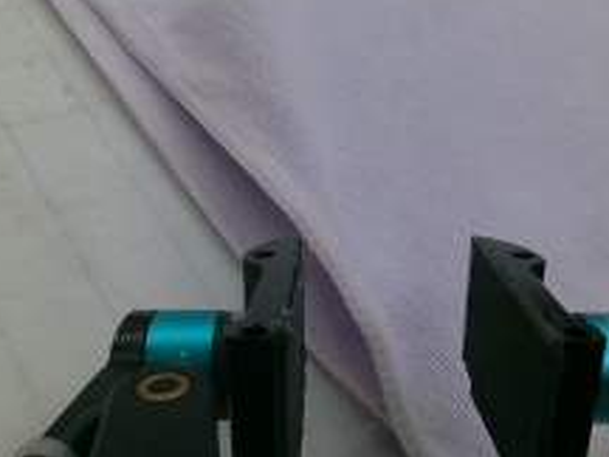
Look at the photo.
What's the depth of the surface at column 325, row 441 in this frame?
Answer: Its depth is about 0.120 m.
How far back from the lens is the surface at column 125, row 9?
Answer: Maybe 0.194 m.
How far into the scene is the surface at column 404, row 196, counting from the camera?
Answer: About 0.166 m from the camera.
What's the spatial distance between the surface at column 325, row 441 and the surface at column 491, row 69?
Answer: Looks like 0.145 m.
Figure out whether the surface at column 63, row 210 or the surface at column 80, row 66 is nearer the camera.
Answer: The surface at column 63, row 210 is closer.
